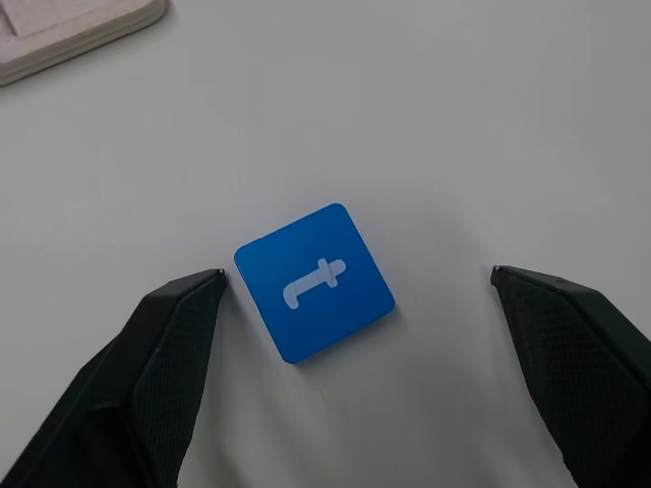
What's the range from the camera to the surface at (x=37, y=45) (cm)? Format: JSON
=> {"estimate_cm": 10.9}
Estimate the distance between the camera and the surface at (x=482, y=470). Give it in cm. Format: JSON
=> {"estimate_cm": 9.5}
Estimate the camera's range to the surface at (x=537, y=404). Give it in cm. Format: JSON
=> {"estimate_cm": 8.2}
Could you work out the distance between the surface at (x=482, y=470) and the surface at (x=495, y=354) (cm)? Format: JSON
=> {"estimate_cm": 2.7}
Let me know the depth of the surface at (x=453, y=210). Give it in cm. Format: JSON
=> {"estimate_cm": 10.9}
